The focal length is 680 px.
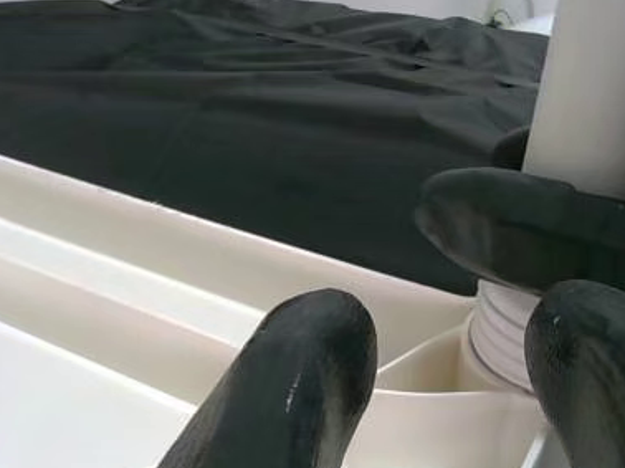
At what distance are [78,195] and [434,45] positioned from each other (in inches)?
14.83

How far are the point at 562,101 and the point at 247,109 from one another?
0.830ft

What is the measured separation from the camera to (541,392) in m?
0.092

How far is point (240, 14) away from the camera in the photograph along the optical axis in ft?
2.077

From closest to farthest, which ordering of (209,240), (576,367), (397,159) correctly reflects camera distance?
(576,367), (209,240), (397,159)

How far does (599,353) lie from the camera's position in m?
0.072

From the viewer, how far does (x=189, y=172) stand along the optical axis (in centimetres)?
33.8

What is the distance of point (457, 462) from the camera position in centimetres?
17.4

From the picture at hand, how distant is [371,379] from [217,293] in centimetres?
15.7

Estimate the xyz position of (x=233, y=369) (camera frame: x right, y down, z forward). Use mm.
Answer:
(-9, 16, 79)

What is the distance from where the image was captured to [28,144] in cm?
36.1

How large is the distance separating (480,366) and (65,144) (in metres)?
0.259

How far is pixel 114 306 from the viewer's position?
0.723 ft

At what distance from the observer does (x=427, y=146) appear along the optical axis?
36.0 cm

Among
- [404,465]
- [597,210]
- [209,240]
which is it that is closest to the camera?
[597,210]

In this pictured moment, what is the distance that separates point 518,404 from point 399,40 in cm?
45.8

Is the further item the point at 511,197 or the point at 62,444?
the point at 62,444

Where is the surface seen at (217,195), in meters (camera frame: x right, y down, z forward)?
(-0.042, -0.017, 0.319)

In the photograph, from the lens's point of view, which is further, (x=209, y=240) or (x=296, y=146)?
(x=296, y=146)

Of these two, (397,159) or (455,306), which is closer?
(455,306)

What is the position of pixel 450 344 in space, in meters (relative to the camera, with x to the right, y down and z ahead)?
(0.041, 0.033, 0.199)

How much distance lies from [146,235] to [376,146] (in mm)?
146

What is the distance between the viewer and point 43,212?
0.286 m
